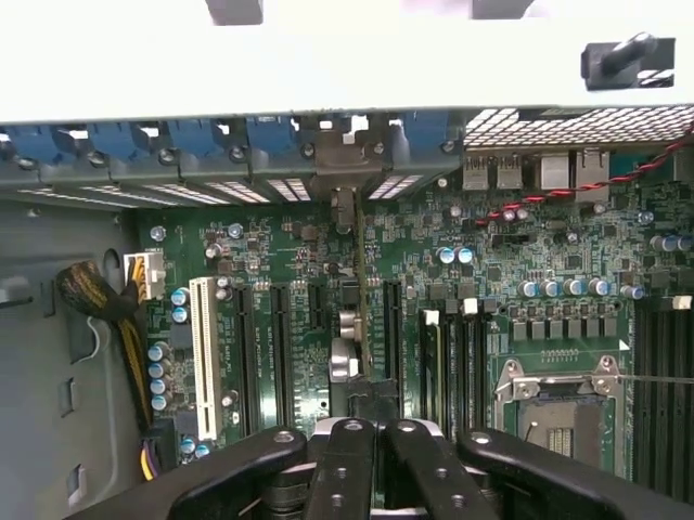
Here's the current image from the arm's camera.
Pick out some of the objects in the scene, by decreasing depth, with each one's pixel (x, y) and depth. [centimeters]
- green motherboard: [511, 323], 23.8 cm
- red twisted wire: [672, 147], 20.8 cm
- black yellow cable bundle: [149, 464], 20.7 cm
- black yellow cable bundle: [80, 285], 16.3 cm

